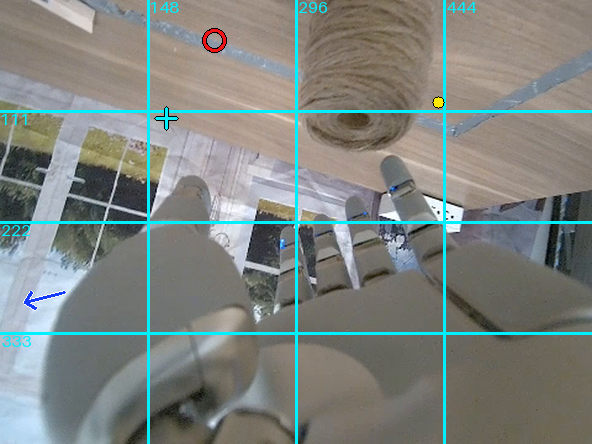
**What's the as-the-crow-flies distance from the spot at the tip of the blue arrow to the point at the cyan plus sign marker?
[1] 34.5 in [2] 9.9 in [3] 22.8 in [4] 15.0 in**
4

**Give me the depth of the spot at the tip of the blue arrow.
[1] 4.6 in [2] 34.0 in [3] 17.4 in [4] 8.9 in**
3

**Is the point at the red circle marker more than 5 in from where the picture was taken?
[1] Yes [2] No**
1

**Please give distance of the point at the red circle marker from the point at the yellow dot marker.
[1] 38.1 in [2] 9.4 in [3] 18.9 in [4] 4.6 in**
2

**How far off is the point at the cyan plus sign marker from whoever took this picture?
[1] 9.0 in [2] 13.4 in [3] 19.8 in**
3

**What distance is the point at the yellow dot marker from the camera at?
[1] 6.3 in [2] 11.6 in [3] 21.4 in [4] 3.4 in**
2

